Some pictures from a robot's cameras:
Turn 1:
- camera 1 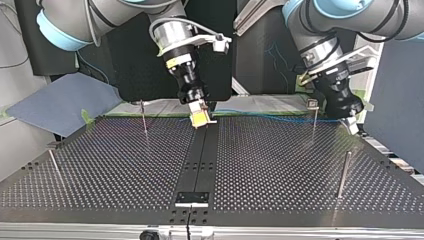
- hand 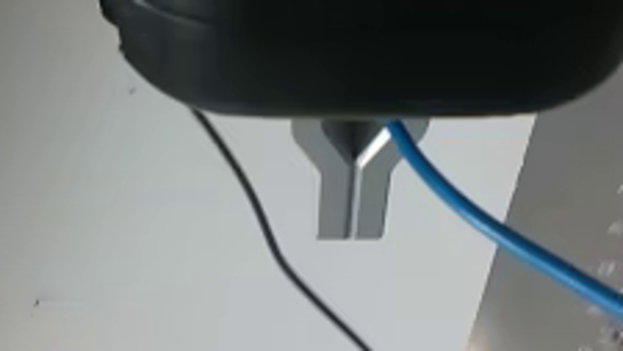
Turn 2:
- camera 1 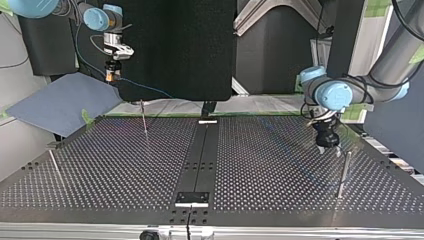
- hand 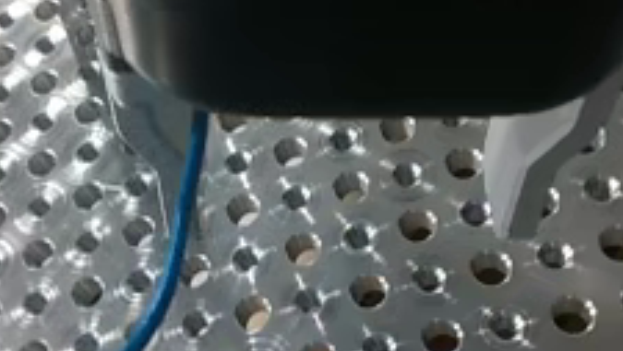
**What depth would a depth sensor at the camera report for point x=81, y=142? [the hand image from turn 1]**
Point x=81, y=142 has a depth from the camera of 4.9 feet.

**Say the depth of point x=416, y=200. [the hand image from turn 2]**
The camera is separated from point x=416, y=200 by 0.7 feet.

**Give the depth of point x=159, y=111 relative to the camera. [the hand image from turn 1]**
The image puts point x=159, y=111 at a depth of 4.7 feet.

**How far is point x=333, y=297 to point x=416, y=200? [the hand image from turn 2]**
The actual distance between point x=333, y=297 and point x=416, y=200 is close to 0.1 feet.

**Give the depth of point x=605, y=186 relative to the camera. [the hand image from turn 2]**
The distance between the camera and point x=605, y=186 comes out to 0.7 feet.

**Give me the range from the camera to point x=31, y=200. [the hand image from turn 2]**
Along the camera's viewing axis, point x=31, y=200 is 0.8 feet out.

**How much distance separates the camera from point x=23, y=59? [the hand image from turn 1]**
In camera coordinates, point x=23, y=59 has a depth of 5.4 feet.

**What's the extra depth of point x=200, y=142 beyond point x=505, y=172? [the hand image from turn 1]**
The additional distance from the camera to point x=200, y=142, beyond point x=505, y=172, is 0.9 feet.

